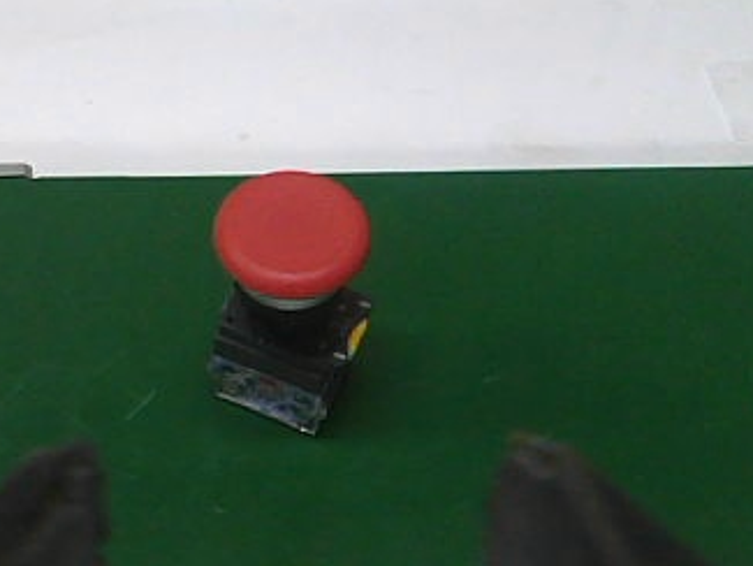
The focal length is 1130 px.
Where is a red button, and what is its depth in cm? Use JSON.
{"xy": [288, 228], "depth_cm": 27.6}
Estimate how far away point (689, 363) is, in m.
0.342
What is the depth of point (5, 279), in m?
0.353
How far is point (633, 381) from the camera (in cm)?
33.8
